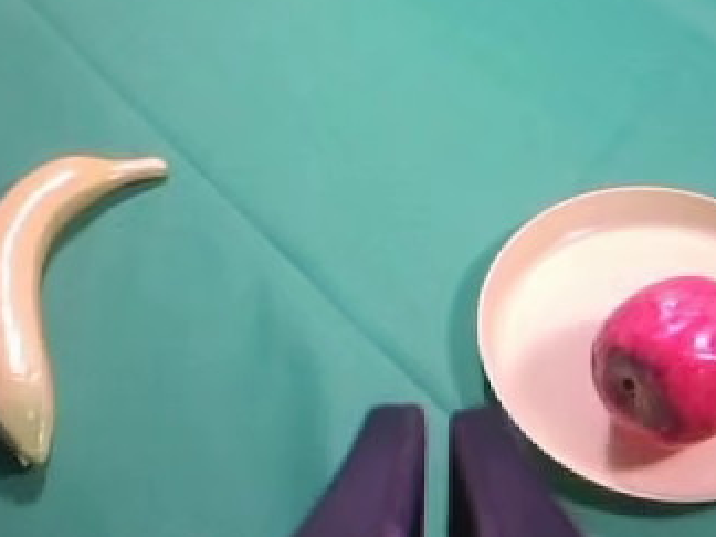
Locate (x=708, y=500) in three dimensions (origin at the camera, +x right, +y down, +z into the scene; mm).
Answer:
(162, 107, 509)

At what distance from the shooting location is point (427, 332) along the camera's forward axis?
59.0 centimetres

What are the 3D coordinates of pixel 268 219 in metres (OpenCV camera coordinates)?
(-0.052, -0.029, 0.644)

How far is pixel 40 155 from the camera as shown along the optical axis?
2.253ft

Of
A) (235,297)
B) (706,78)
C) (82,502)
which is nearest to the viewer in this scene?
(82,502)

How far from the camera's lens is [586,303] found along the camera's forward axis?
588mm

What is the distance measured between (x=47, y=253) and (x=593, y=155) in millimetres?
325

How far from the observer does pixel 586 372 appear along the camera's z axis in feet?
1.85

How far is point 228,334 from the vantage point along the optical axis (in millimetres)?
599

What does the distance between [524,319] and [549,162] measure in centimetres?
11.9

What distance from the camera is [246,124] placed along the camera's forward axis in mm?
690

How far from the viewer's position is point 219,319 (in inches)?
23.88

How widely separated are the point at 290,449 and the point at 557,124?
0.867 ft

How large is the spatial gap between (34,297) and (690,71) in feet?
1.38

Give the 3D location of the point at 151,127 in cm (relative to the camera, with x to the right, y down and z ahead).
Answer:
(-13.0, -9.0, 69.4)

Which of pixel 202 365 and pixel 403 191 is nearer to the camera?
pixel 202 365

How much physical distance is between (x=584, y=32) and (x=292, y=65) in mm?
197

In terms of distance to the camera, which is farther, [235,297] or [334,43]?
[334,43]

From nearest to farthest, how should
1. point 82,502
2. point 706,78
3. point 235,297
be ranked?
point 82,502
point 235,297
point 706,78

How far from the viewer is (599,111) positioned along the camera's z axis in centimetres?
67.4

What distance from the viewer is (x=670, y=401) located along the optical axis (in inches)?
19.01

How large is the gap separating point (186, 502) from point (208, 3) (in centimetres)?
36.8

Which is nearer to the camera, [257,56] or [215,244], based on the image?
[215,244]
